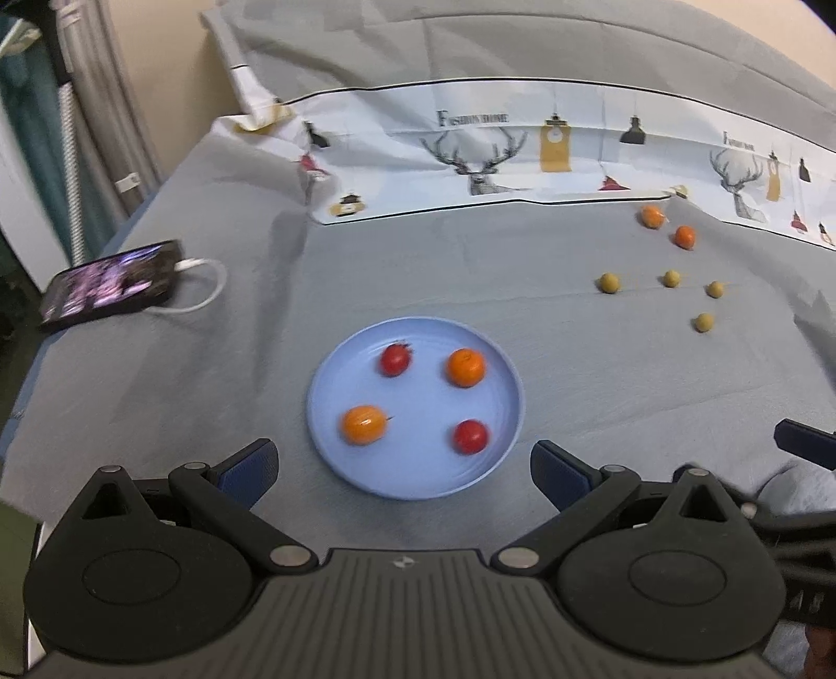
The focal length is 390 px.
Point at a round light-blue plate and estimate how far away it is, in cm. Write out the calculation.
Pixel: (334, 396)
Edges: (305, 408), (524, 408)
Size in pixels = 524 - 305 = 219 px
Physical size ≈ 20.3 cm
Distance = focal length × physical size / size in pixels = 390 × 20.3 / 219 = 36.2 cm
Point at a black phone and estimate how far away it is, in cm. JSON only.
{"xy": [112, 284], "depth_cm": 26.6}
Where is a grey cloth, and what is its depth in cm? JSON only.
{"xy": [418, 271], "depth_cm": 51.1}
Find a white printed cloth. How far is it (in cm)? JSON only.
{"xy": [523, 152], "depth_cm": 63.6}
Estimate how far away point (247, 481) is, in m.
0.113
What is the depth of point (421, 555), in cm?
6.1
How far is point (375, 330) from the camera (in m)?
0.415
